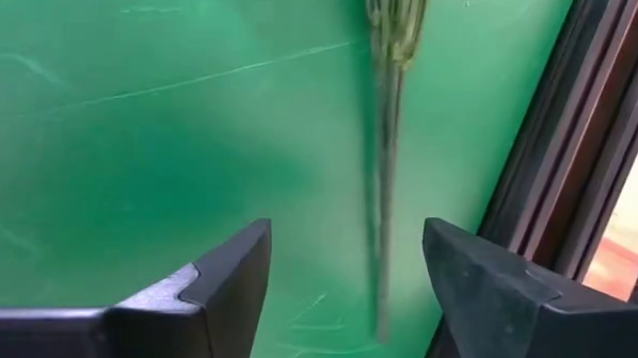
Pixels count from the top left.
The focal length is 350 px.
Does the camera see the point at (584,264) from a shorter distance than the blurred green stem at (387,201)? Nope.
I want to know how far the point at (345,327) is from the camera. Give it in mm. 159 mm.
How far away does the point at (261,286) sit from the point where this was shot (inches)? 3.7 in.
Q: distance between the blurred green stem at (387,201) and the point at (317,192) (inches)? 1.4 in.
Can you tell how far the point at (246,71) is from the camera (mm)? 124 mm.
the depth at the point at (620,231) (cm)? 22.2 cm.
